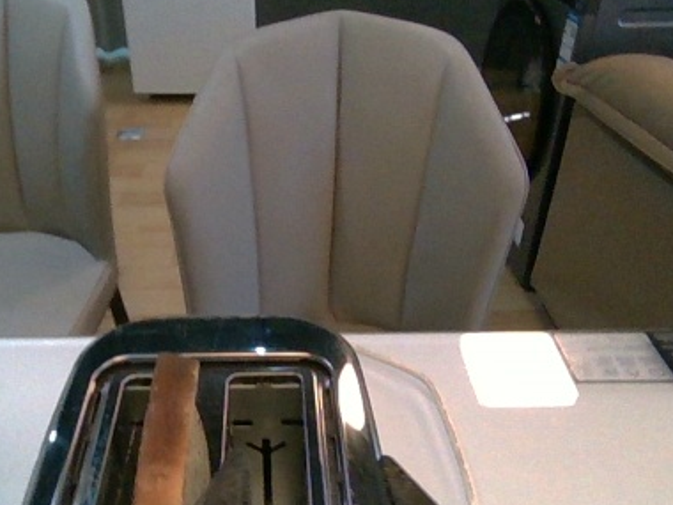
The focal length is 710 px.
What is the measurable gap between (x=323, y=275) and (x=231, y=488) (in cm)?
107.7

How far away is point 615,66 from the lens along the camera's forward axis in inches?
63.86

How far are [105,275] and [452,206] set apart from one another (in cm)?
65.4

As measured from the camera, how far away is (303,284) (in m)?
1.15

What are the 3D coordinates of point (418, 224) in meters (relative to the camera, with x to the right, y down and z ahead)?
(0.120, -0.040, 1.087)

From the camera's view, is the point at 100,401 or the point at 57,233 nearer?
the point at 100,401

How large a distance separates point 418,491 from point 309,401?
0.25 meters

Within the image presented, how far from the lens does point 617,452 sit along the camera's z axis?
58.2 cm

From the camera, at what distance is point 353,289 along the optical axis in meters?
1.17

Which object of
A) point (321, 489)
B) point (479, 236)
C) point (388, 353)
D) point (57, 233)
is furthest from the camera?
point (57, 233)

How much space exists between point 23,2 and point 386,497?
4.539ft

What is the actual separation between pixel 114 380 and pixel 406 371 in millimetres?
348

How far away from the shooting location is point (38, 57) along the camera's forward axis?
4.095ft

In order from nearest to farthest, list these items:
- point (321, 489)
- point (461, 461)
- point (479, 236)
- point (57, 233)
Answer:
point (321, 489) → point (461, 461) → point (479, 236) → point (57, 233)

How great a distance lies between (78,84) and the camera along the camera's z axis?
123.0 cm

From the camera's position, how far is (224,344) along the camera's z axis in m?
0.36

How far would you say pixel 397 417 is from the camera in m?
0.59

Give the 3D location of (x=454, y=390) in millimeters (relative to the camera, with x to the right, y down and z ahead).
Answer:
(102, 122, 629)

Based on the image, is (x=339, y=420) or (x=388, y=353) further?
(x=388, y=353)

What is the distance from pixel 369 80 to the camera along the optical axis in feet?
3.46

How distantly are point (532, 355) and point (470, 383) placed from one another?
7.8 centimetres

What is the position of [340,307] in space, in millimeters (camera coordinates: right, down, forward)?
(5, 93, 1189)
